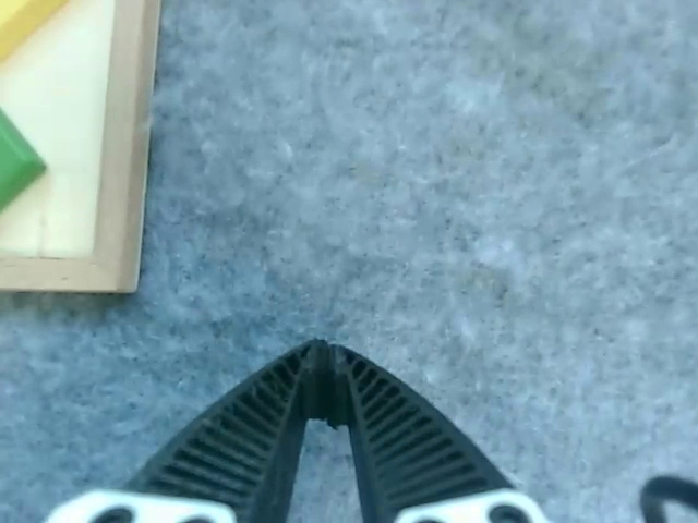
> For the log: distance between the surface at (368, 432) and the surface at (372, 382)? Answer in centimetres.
Straight line: 1.4 centimetres.
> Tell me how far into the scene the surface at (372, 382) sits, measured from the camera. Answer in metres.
Close to 0.106 metres.
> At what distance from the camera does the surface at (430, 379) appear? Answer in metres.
Looks like 0.129 metres.
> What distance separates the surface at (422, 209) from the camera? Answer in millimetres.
The depth is 135 millimetres.
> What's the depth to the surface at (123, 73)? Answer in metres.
Close to 0.142 metres.
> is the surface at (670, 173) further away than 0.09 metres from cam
Yes
